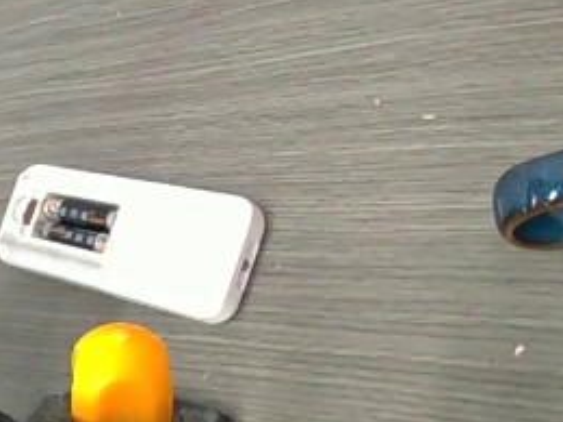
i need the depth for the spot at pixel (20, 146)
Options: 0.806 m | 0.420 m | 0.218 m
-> 0.420 m
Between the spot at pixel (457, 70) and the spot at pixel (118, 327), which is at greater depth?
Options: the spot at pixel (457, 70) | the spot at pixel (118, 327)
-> the spot at pixel (457, 70)
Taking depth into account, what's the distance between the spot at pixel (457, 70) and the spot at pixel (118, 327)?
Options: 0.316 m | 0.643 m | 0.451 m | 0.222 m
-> 0.222 m
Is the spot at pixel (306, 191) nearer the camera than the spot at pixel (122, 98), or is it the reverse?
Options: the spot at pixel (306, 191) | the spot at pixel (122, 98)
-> the spot at pixel (306, 191)
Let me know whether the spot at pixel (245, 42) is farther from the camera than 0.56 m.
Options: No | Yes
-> No
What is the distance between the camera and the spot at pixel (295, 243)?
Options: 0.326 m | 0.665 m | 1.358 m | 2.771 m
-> 0.326 m
